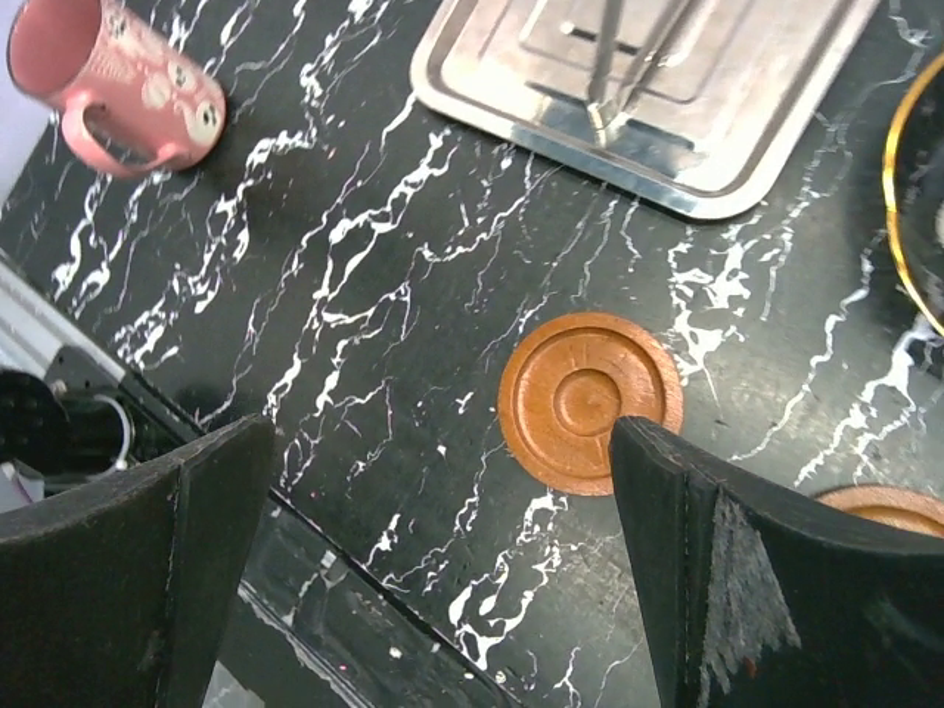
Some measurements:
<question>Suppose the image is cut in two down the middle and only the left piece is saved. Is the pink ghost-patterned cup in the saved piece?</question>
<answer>yes</answer>
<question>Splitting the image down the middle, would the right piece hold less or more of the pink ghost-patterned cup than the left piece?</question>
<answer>less</answer>
